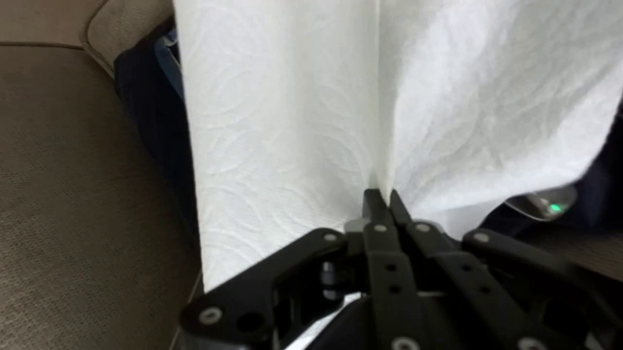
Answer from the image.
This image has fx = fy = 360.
Prompt: Depth of pixel 230,168 from the viewer in m?
Response: Seen from the camera, pixel 230,168 lies at a depth of 0.190 m.

Prompt: Depth of pixel 225,333 from the viewer in m?
Response: Seen from the camera, pixel 225,333 lies at a depth of 0.082 m.

Prompt: Depth of pixel 397,273 from the viewer in m?
Response: Seen from the camera, pixel 397,273 lies at a depth of 0.095 m.

Prompt: Depth of pixel 556,250 from the viewer in m?
Response: Seen from the camera, pixel 556,250 lies at a depth of 0.231 m.

Prompt: Depth of pixel 139,80 from the viewer in m?
Response: Seen from the camera, pixel 139,80 lies at a depth of 0.372 m.

Prompt: Depth of pixel 175,201 from the viewer in m?
Response: Seen from the camera, pixel 175,201 lies at a depth of 0.393 m.

